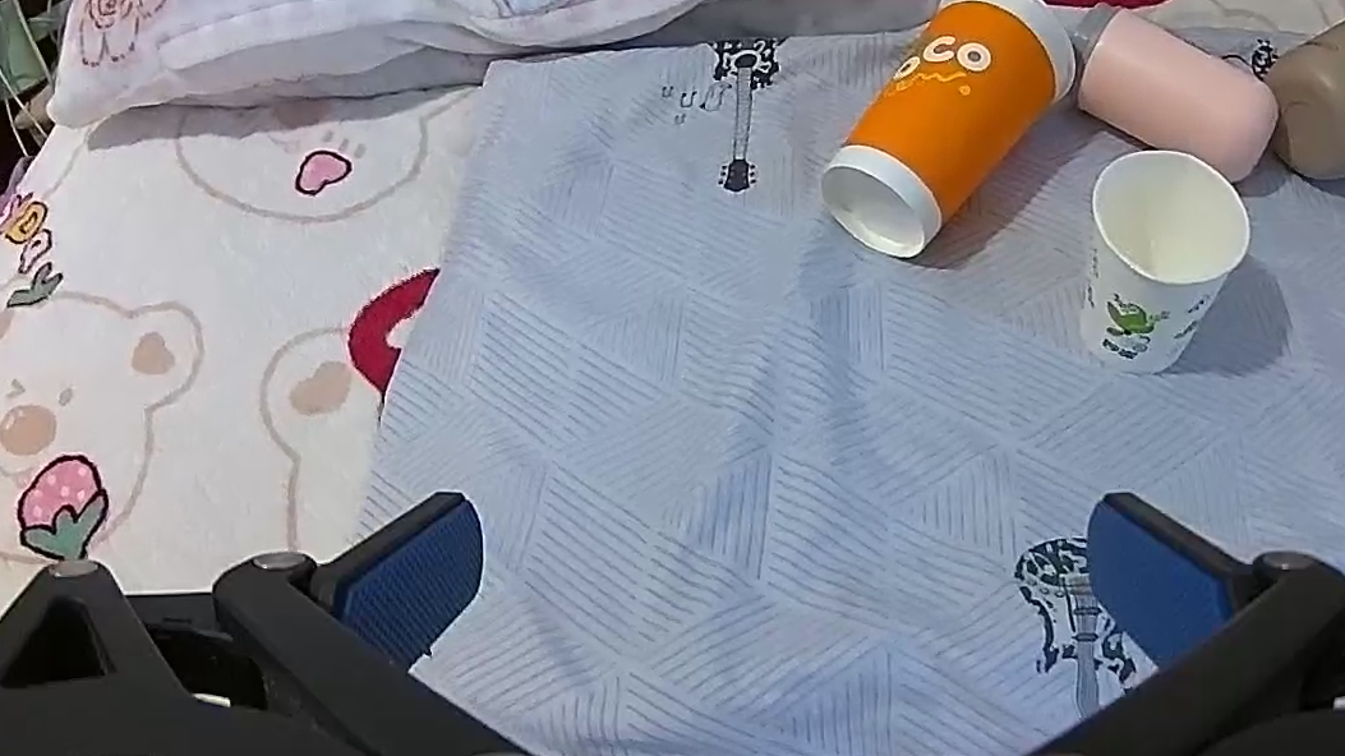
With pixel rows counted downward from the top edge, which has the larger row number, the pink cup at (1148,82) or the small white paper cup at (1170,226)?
The small white paper cup.
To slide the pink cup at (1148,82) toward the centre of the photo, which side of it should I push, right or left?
Right.
